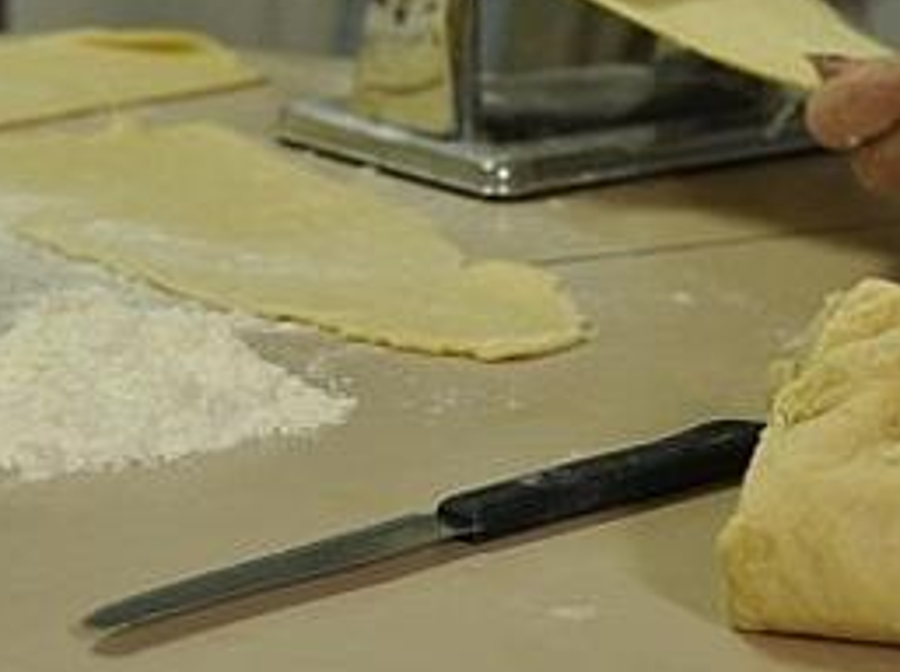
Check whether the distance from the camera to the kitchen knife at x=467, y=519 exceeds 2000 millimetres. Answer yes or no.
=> No.
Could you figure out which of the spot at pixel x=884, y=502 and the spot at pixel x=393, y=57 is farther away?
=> The spot at pixel x=393, y=57.
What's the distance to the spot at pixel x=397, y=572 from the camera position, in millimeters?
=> About 1152 millimetres.
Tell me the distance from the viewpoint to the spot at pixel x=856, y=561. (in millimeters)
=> About 1120 millimetres.
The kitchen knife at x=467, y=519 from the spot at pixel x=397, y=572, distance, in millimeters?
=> About 29 millimetres.
